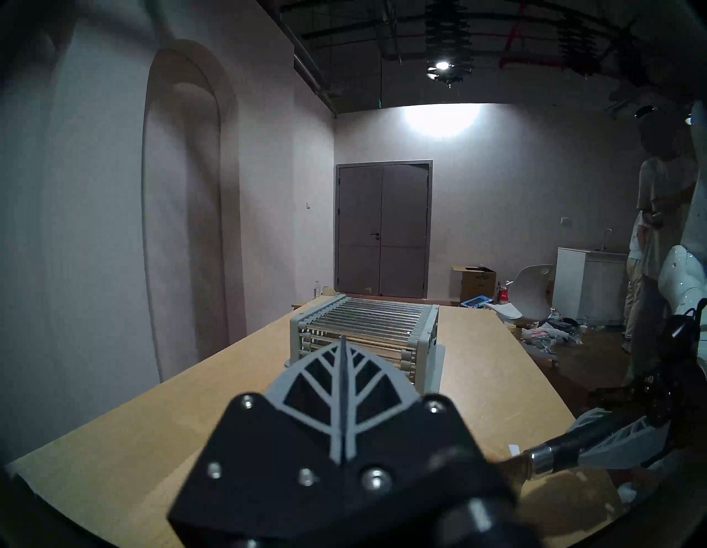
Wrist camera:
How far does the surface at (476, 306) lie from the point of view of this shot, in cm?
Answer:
The surface at (476, 306) has a depth from the camera of 279.6 centimeters.
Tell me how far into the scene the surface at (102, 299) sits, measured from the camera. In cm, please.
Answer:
In camera coordinates, the surface at (102, 299) has a depth of 102.6 centimeters.
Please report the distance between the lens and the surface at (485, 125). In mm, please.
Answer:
In camera coordinates, the surface at (485, 125) has a depth of 3746 millimeters.
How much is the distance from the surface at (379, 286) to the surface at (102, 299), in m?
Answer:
The real-world distance between the surface at (379, 286) and the surface at (102, 299) is approximately 3.767 meters.
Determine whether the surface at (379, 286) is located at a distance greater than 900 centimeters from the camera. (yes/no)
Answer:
no
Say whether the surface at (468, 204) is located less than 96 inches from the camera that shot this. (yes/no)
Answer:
no
